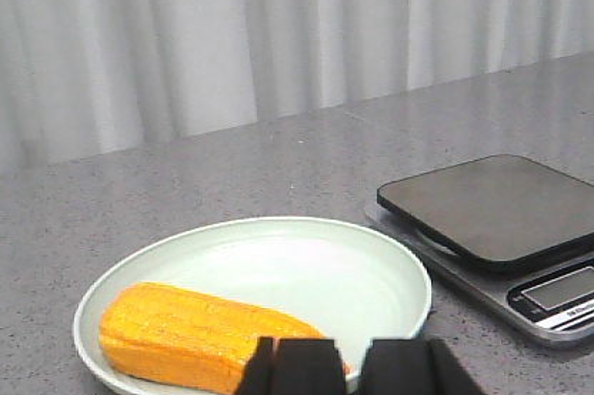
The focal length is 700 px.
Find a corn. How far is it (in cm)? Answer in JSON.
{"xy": [164, 334], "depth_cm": 35.1}
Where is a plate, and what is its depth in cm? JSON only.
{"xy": [336, 274], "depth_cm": 45.6}
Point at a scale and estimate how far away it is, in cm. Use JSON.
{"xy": [551, 250], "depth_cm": 41.8}
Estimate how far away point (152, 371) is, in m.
0.358
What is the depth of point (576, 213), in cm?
45.9
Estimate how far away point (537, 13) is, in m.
1.015
